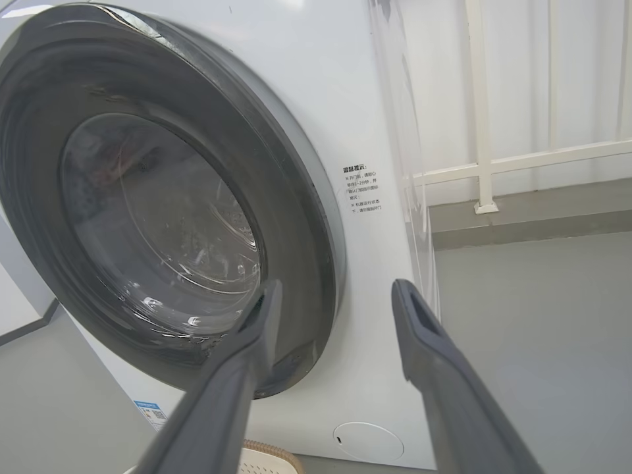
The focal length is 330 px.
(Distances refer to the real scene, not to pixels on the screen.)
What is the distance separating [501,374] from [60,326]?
1577 millimetres

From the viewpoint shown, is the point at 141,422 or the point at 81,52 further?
the point at 141,422

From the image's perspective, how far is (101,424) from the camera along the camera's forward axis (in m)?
0.750

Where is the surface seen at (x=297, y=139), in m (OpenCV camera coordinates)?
(-0.015, -0.079, 0.264)

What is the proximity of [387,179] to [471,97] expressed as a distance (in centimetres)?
80.4

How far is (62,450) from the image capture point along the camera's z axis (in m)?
0.710

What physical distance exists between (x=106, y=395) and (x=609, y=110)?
154.0 cm

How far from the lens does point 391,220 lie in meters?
0.296

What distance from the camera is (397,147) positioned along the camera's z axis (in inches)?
10.95

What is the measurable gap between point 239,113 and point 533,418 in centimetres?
61.1

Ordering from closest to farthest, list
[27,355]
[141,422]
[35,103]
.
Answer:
[35,103] → [141,422] → [27,355]

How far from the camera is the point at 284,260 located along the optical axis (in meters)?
0.300

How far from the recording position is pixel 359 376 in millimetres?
399

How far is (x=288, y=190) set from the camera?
25.5 centimetres

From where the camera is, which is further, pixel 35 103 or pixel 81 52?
pixel 35 103

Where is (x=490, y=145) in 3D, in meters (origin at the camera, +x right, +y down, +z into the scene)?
(0.523, -0.275, 0.946)

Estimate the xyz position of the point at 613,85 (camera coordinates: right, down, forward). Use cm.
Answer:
(78.2, -39.9, 79.6)

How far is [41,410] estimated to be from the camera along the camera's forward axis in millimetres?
860

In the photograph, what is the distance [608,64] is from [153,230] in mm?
1121

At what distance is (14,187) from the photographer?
0.400 meters

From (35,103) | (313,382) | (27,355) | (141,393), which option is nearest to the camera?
(35,103)

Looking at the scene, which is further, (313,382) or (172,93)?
(313,382)

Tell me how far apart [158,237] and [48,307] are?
4.693 feet
